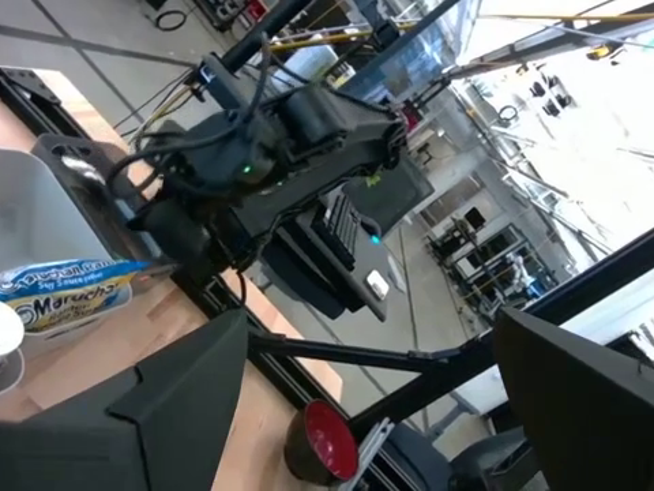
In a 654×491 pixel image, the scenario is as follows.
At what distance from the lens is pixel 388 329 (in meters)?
3.371

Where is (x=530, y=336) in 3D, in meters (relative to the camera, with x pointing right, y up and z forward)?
(0.041, -0.018, 0.089)

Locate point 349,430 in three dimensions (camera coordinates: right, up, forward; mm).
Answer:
(33, -272, 645)

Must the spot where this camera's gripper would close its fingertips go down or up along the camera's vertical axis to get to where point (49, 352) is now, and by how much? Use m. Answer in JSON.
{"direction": "down", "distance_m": 0.084}

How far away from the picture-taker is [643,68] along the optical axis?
3.488 metres

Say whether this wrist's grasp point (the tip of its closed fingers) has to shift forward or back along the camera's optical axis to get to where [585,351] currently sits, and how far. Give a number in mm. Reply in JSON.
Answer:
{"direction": "back", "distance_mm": 30}

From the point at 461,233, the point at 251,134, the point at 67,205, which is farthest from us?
the point at 461,233

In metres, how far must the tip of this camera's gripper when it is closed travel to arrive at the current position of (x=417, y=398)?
0.610

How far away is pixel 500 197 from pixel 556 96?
3.331 feet

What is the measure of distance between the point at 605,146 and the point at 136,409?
4.698 m

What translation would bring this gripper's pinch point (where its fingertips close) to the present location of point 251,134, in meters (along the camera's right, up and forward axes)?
(-0.079, 0.120, 0.290)

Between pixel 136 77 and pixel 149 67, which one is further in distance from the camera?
pixel 149 67

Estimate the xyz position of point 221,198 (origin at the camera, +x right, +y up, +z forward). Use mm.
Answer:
(-110, 49, 460)

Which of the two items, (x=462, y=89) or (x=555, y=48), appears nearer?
(x=555, y=48)

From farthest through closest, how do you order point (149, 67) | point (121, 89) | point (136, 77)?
point (149, 67)
point (136, 77)
point (121, 89)

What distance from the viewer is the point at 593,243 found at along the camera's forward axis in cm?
412.6

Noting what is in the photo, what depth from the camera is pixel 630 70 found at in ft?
11.741

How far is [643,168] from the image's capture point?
3836mm

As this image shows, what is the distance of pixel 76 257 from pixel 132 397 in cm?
46.1

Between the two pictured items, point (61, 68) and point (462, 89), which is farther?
point (462, 89)

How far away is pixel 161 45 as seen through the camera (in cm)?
388.1

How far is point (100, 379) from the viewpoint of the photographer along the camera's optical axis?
451mm

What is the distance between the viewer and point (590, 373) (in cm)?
7.2

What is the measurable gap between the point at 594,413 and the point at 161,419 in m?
0.068

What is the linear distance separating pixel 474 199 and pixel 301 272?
357.3 cm

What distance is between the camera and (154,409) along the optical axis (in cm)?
6.3

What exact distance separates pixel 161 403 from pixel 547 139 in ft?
15.210
